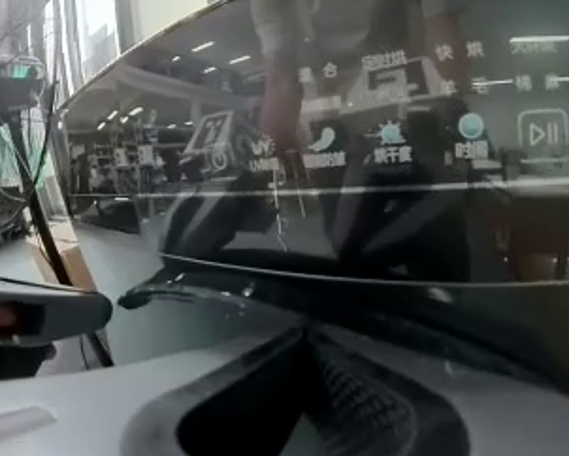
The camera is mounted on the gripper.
Operator: Can you tell me which is farther away, the surface at <394, 10> or the surface at <302, 204>?
Options: the surface at <302, 204> | the surface at <394, 10>
Robot: the surface at <302, 204>
Operator: Is the surface at <396, 225> nearer the camera than the surface at <132, 125>, or is it the reverse?
Options: the surface at <396, 225> | the surface at <132, 125>
Robot: the surface at <396, 225>
Operator: What depth would a depth sensor at the camera report for the surface at <483, 249>?
Options: 184 millimetres | 108 millimetres | 63 millimetres | 37 millimetres
Robot: 108 millimetres
